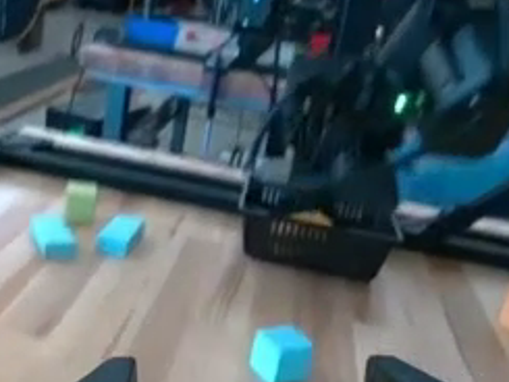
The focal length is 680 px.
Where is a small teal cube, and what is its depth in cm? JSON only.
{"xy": [281, 349], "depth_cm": 46.6}
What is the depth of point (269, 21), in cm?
201.2
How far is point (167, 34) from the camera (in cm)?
222.1
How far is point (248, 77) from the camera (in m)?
1.936
